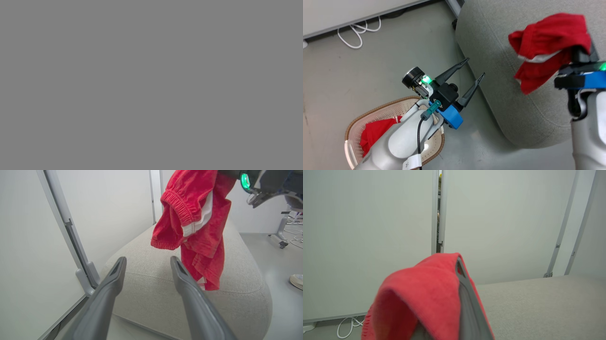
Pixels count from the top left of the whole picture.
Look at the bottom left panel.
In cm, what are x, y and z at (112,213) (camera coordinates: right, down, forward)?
(-27.9, -27.3, 83.0)

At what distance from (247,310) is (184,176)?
12.16 inches

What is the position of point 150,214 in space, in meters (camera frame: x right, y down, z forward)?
(-0.010, -0.455, 1.413)

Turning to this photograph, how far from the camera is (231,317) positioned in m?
0.263

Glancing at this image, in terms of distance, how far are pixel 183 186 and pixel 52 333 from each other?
83.0 cm

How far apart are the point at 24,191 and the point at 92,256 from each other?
420mm

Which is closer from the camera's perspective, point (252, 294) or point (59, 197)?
point (252, 294)

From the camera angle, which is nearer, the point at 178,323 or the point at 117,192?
the point at 178,323

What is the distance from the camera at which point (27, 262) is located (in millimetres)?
424

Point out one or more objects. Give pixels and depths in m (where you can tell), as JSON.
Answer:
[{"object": "garment", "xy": [196, 228]}, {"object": "seat", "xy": [146, 288], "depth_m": 0.352}, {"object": "wheeled stand", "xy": [283, 241]}]

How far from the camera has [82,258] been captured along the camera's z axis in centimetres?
65.0

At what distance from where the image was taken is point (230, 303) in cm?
26.3

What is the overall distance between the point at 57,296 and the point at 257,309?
752mm

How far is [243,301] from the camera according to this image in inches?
10.07

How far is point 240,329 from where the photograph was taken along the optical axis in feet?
0.855

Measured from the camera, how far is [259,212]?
41.71 inches

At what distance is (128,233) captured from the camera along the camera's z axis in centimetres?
102.6
